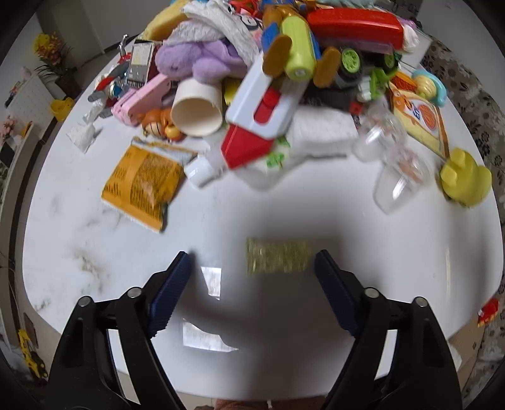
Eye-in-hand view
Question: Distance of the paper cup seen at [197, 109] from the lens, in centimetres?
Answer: approx. 12.4 centimetres

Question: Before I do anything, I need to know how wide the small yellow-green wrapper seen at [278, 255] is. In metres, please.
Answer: approx. 0.020 metres

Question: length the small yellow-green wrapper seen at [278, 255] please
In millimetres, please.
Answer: approx. 41 millimetres

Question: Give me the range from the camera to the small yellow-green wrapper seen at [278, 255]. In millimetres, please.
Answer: approx. 120 millimetres

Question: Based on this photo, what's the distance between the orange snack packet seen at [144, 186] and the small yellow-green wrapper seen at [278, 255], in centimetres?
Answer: approx. 10.1 centimetres

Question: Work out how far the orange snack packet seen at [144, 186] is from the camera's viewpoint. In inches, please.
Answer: approx. 4.6 inches

